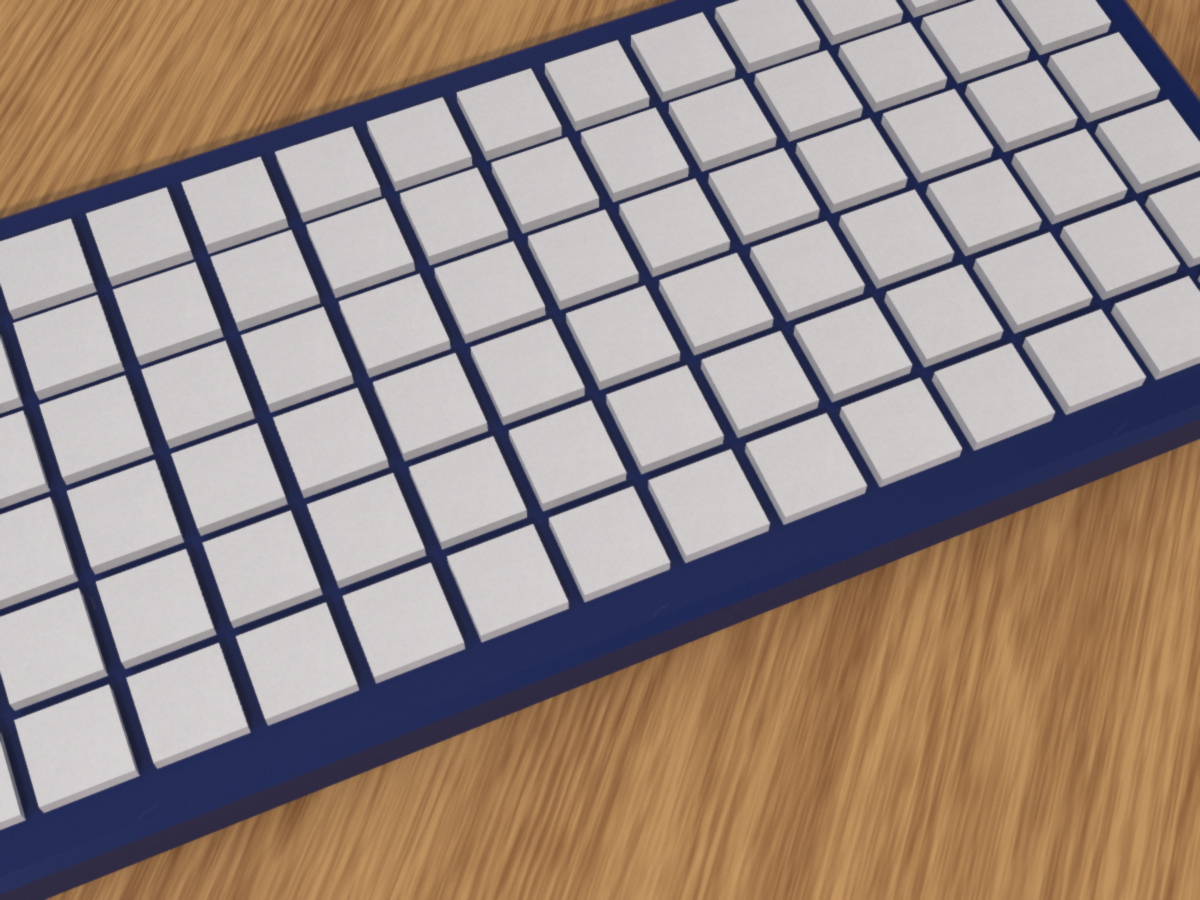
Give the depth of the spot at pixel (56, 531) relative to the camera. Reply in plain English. About 0.312 metres.
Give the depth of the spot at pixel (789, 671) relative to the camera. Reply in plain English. About 0.318 metres.
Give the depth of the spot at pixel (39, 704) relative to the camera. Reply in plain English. About 0.300 metres.
